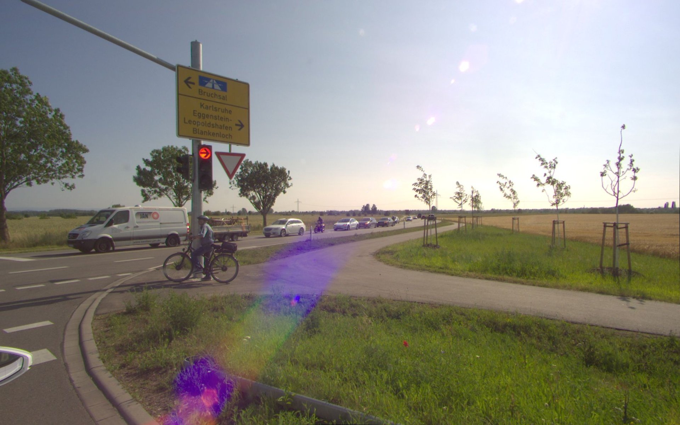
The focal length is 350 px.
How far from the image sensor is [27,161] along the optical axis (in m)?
29.7

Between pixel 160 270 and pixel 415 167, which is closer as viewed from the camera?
pixel 160 270

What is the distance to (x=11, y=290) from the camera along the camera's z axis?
7.55 meters

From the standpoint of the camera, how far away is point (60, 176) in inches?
1015

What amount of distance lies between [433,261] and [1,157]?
31.0 meters

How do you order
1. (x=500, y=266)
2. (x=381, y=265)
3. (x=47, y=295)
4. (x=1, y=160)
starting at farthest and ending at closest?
(x=1, y=160) > (x=381, y=265) > (x=500, y=266) > (x=47, y=295)

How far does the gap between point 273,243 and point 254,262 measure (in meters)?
8.25

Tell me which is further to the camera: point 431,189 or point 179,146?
point 179,146

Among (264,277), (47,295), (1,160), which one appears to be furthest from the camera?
(1,160)

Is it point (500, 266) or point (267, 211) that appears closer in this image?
point (500, 266)

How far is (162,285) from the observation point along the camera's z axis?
26.7 ft

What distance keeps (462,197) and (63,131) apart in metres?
34.1

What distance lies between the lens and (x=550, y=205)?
21814mm

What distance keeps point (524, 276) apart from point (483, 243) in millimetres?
15158

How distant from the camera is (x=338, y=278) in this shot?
10103 millimetres

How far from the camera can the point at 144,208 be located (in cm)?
1903

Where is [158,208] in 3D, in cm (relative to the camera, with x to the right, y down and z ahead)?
(-1032, -57, 1968)

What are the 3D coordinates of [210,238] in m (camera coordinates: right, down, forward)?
(-3.32, 0.49, 8.90)

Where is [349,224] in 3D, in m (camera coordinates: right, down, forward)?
(1.08, 0.66, 41.59)

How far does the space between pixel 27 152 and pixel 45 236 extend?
6632mm

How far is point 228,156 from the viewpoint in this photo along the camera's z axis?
9.66 meters

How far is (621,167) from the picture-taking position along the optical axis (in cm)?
1211

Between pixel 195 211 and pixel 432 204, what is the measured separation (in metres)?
14.2
